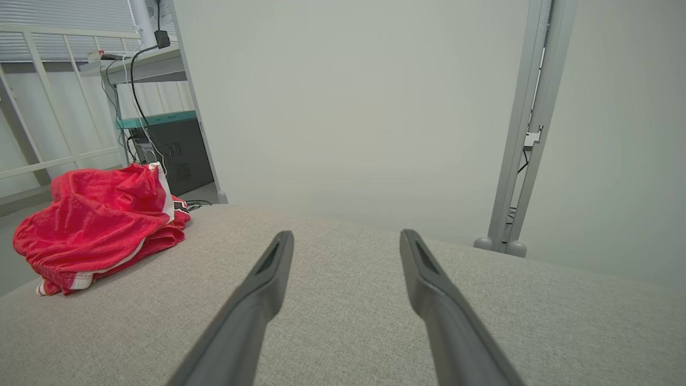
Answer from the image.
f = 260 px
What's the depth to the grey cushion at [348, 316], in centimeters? ~26.3 centimeters
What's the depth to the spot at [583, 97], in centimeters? ~46.1 centimeters
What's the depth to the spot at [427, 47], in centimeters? ~54.3 centimeters
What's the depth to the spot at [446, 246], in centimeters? ~40.2 centimeters
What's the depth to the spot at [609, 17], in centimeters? ~40.1 centimeters
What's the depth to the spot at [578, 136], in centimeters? ~48.7 centimeters
